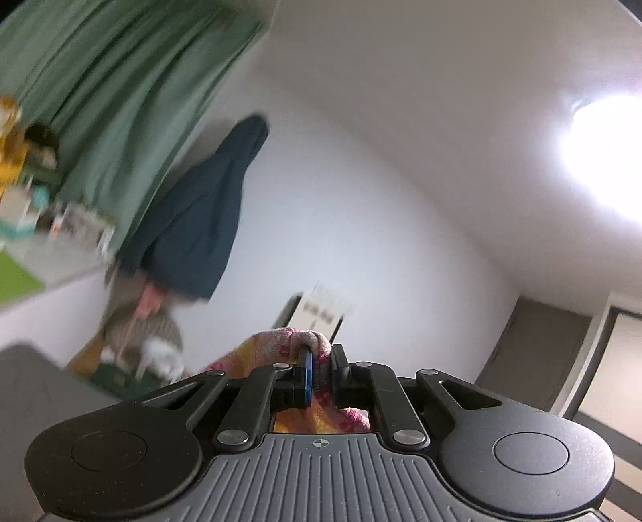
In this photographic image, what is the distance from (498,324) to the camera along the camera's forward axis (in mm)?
2361

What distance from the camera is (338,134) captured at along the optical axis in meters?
1.732

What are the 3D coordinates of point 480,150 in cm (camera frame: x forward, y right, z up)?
(122.3, 81.5, 61.9)

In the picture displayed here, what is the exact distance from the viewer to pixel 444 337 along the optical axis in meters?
2.205

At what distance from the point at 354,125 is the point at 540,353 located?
2.264m

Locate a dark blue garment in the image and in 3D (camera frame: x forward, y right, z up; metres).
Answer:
(201, 209), at (1.255, -0.511, 0.299)

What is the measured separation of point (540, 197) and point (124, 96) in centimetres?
206.4

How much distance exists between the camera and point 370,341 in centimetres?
202.5

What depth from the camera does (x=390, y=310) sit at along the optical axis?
203.6cm

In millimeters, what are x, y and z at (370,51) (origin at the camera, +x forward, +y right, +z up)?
(1038, 242, 989)

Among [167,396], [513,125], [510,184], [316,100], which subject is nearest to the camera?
[167,396]

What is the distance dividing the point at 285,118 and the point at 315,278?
1.007 meters

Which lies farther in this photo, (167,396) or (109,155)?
(109,155)

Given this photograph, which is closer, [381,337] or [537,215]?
[537,215]

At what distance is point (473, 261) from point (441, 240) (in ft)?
1.278

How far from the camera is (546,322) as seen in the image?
1975mm

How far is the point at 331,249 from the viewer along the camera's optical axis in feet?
6.090

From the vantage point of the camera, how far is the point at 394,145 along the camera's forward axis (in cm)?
165.2
